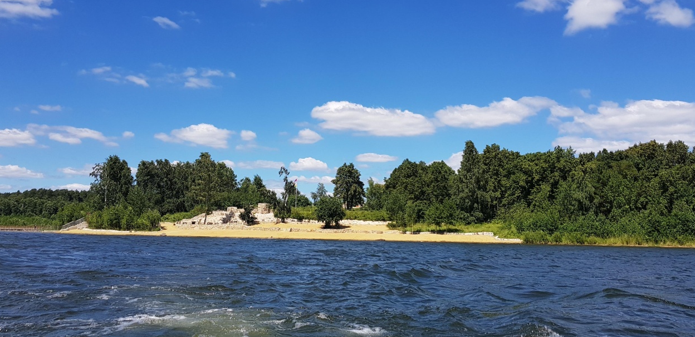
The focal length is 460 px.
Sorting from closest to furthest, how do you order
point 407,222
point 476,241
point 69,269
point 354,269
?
1. point 69,269
2. point 354,269
3. point 476,241
4. point 407,222

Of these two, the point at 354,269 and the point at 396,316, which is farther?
the point at 354,269

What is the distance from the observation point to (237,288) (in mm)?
19948

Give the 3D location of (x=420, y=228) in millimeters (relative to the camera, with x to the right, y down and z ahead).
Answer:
(11747, 9667, 74208)

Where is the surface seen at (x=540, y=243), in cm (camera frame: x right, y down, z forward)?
(2553, 1002, 6149)

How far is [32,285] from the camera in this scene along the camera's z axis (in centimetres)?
1916

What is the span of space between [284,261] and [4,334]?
22.5m

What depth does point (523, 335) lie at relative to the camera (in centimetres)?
1292

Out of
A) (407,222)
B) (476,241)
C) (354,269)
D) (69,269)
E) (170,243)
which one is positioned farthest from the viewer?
(407,222)

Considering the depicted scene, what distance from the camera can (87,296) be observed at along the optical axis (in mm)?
16885

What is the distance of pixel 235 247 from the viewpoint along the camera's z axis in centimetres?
4633

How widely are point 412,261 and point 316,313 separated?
68.5ft

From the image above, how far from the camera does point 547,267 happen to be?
1275 inches

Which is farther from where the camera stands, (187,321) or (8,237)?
(8,237)

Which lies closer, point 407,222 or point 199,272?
point 199,272

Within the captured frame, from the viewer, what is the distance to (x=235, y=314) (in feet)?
47.6

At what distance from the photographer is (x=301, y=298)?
59.5 feet

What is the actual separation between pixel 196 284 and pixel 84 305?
18.0 ft

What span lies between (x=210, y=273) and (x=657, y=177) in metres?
70.1

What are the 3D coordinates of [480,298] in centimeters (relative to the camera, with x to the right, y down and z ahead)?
(556, 544, 1936)

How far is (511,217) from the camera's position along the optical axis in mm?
78383

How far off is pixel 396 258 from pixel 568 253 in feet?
65.1

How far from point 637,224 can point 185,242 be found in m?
57.2
